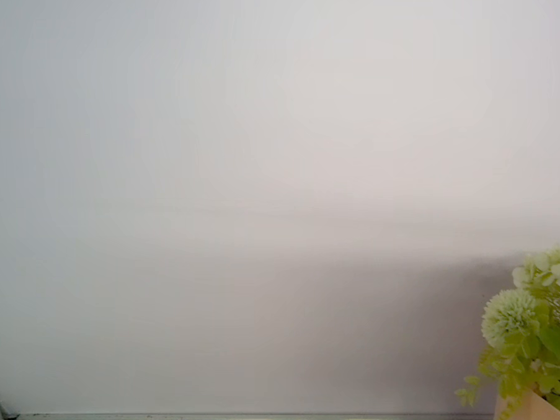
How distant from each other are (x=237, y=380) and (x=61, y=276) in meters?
0.24

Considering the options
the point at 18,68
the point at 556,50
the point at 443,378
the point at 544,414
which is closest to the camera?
the point at 544,414

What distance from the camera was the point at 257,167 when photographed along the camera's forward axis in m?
0.47

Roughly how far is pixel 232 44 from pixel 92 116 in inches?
6.09

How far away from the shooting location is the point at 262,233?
1.633 ft

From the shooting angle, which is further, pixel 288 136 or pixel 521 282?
pixel 288 136

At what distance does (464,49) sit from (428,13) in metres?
0.05

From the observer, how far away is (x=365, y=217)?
1.584ft

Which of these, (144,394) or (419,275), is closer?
(419,275)

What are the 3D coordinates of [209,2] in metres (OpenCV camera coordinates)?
(-0.057, -0.172, 0.432)

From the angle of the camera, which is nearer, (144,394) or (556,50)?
(556,50)

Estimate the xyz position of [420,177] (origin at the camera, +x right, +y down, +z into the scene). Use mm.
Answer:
(161, -33, 464)

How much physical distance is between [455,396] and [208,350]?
1.185ft

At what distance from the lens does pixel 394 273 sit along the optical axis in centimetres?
50.2

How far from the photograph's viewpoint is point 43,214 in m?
0.51

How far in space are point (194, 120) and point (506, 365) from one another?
1.295 feet

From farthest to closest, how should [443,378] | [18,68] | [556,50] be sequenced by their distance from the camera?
[443,378] > [18,68] > [556,50]

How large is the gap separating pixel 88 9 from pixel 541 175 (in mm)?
483

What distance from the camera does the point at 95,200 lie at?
1.635 feet

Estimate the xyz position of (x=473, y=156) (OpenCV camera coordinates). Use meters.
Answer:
(0.219, -0.055, 0.452)

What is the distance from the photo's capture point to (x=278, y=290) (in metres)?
0.52

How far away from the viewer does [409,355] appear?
1.763 feet

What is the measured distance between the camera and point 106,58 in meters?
0.45
